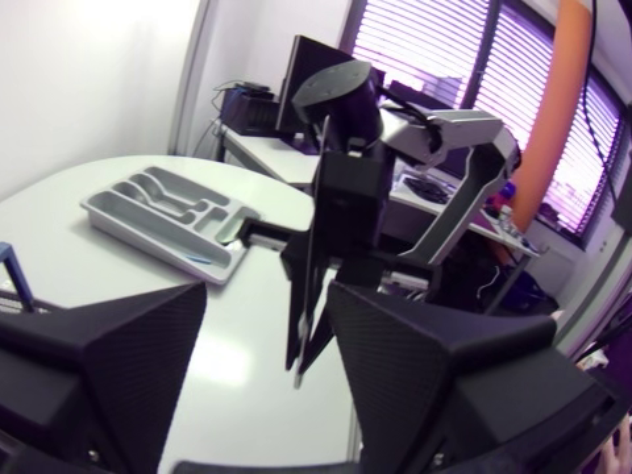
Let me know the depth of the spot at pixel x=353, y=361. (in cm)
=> 8.5 cm from the camera.
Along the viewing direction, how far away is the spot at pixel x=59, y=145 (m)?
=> Depth: 0.592 m.
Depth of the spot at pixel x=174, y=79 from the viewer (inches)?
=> Depth: 42.9 in.
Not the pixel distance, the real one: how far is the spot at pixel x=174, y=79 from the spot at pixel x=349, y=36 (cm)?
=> Close to 148.3 cm.
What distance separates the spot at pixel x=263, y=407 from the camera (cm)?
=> Somewhere near 36.7 cm.
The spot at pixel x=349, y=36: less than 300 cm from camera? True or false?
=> true
